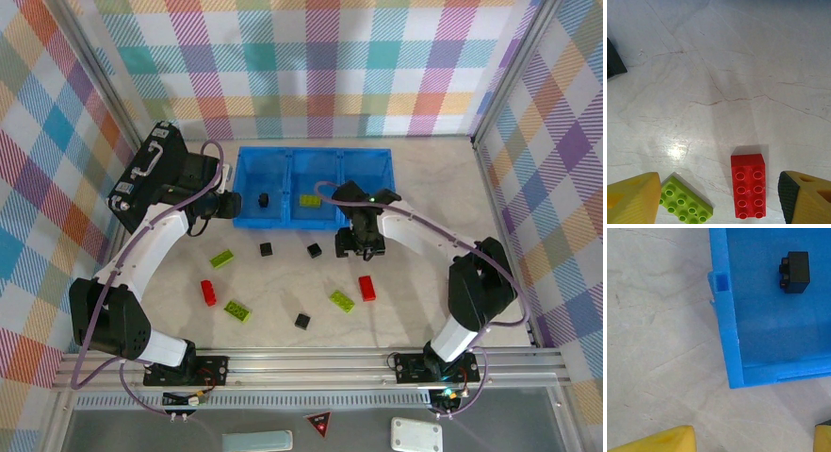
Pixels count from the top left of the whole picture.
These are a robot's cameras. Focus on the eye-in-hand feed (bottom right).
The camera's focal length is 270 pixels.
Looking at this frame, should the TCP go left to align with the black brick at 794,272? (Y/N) N
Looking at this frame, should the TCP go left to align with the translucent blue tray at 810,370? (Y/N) N
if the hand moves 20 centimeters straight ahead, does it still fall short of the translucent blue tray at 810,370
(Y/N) N
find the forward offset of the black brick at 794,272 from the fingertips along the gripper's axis The gripper's remaining advance to be level with the black brick at 794,272 is 7.3 inches.
